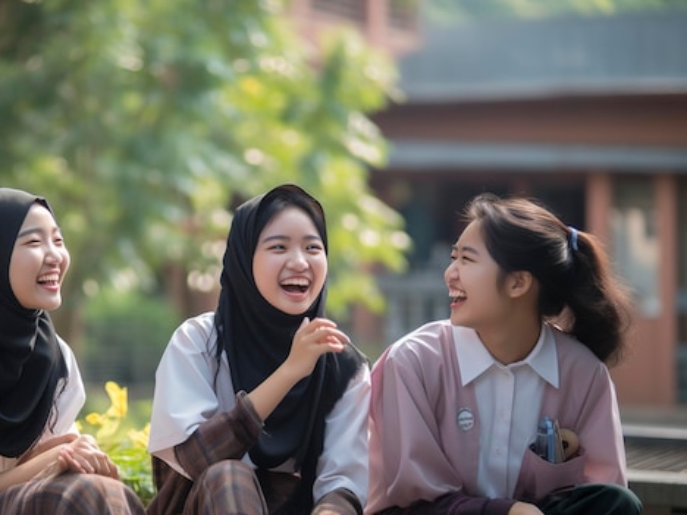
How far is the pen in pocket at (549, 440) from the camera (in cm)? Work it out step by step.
Endpoints: (547, 416), (547, 461)
Actual span ~ 13.4 cm
Span in the image = 461 - 416 = 45 px
Focal length ~ 2590 px
Distance = focal length * actual span / span in the image = 2590 * 13.4 / 45 = 771.2 cm
